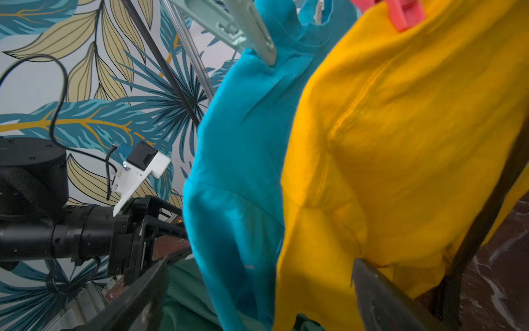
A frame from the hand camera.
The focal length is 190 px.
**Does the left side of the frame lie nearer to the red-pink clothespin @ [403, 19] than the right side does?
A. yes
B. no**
B

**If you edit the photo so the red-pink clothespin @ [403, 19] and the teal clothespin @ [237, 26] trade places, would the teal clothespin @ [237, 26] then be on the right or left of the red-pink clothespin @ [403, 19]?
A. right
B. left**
A

